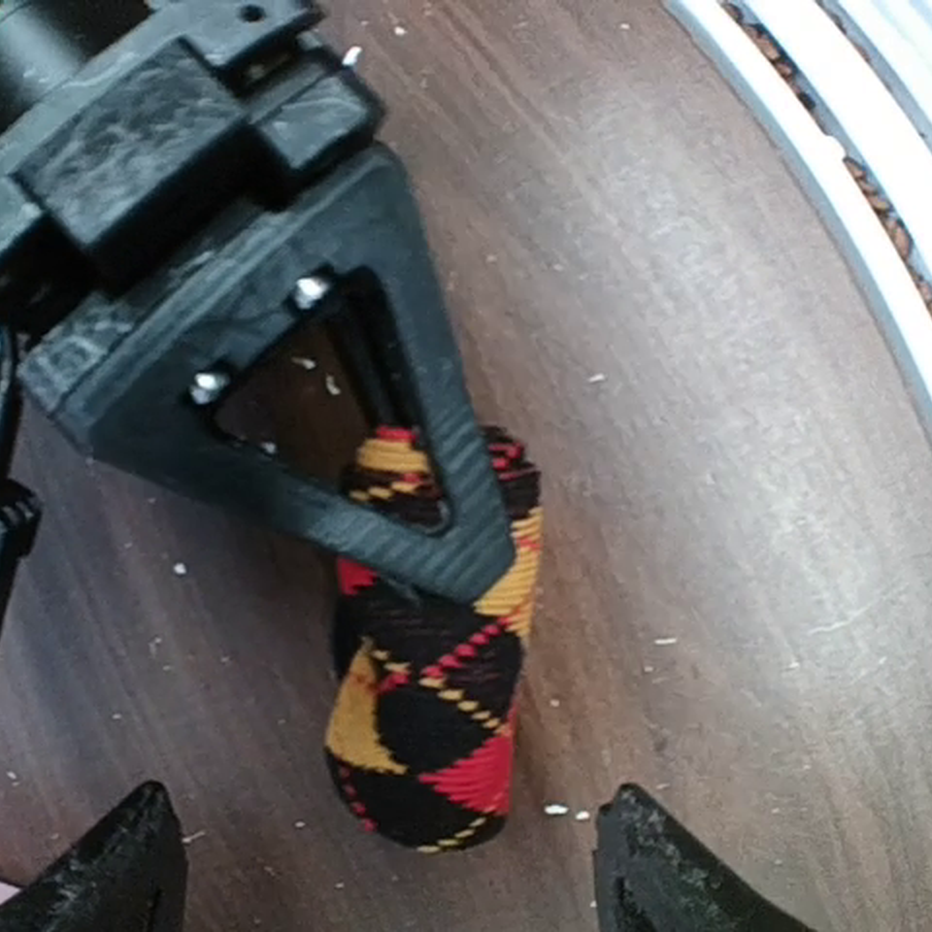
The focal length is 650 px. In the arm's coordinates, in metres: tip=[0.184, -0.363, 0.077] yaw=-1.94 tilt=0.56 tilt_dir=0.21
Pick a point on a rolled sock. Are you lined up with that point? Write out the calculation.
Rolled sock: pixel (428, 699)
Going straight down, the gripper lands at: (433, 768)
Error right in the picture ≈ -0.001 m
Error up in the picture ≈ 0.015 m
Picture right, in the arm's axes = (cos(yaw), sin(yaw)) = (cos(-1.94), sin(-1.94)) = (-0.361, -0.933)
Picture up, in the arm's axes = (-sin(yaw), cos(yaw)) = (0.933, -0.361)
Move = error right × picture right + error up × picture up = -0.001 × (-0.361, -0.933) + 0.015 × (0.933, -0.361) = (0.014, -0.004) m
New position = tip + move = (0.184, -0.363) + (0.014, -0.004) = (0.198, -0.367) m
Length of the move = √(0.014² + (-0.004)²) = 0.015 m
Lined up (within 0.02 m)? 0.015 < 0.02, so yes
